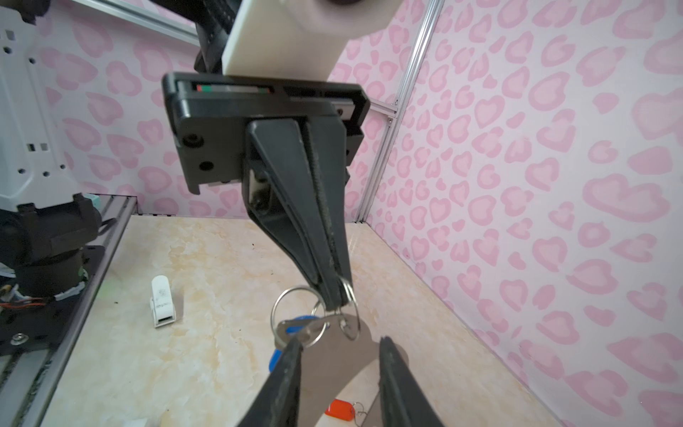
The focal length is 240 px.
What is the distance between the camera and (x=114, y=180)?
0.60m

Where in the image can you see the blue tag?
(275, 360)

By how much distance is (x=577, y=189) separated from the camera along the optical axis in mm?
458

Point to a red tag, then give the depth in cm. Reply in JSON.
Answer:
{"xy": [340, 408], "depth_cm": 34.0}

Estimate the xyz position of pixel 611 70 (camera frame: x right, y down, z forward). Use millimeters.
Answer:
(487, -242, 428)

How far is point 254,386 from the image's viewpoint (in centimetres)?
33.5

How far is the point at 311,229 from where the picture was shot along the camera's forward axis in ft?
0.33

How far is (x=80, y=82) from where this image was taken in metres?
0.50

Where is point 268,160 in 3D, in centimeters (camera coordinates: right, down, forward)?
(-2.9, -2.1, 9.9)

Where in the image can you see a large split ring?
(274, 309)

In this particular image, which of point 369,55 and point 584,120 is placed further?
point 369,55

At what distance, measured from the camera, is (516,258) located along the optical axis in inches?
21.06

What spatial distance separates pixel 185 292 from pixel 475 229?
661 millimetres

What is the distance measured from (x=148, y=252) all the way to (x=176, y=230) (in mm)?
93

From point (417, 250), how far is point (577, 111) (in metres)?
0.47

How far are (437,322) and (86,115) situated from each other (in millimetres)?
905

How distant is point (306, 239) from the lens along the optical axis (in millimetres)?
102

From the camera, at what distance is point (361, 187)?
939 millimetres

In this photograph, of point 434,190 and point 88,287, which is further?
point 434,190

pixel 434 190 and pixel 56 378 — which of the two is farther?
pixel 434 190
